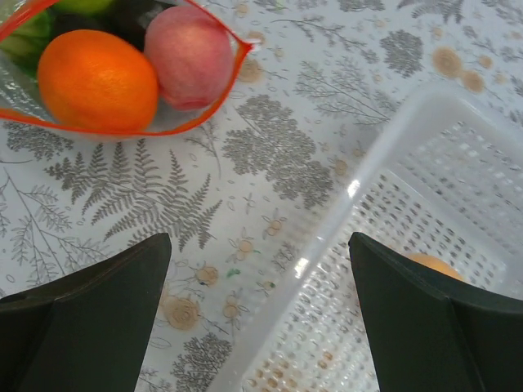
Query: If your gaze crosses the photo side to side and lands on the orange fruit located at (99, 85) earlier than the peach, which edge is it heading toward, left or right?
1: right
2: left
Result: 1: right
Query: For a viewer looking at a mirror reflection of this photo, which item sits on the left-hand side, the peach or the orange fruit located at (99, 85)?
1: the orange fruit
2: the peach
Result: 2: the peach
